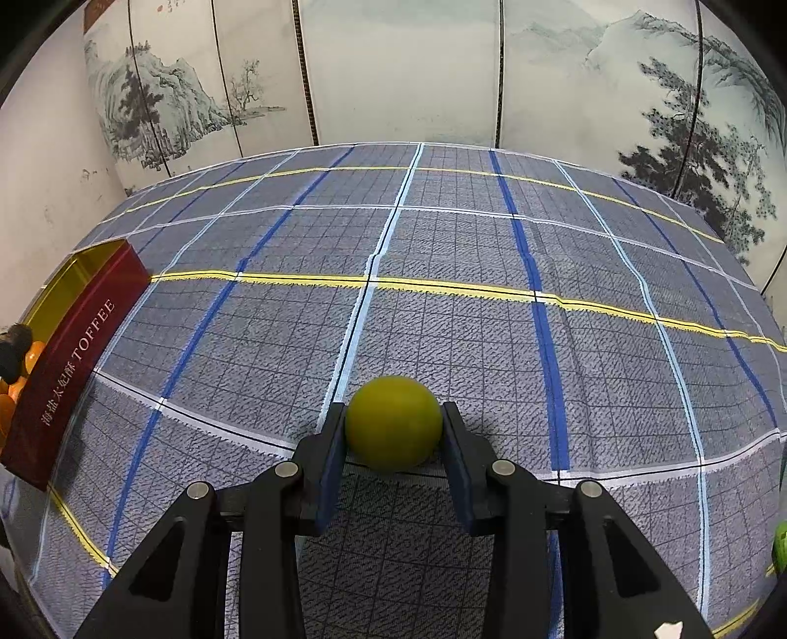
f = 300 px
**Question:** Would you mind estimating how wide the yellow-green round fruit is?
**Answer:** 34 mm, roughly.

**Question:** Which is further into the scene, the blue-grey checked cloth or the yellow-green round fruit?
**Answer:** The more distant is the blue-grey checked cloth.

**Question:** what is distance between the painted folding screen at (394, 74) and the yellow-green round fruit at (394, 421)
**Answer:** That's roughly 793 mm.

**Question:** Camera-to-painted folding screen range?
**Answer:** Depth: 534 mm.

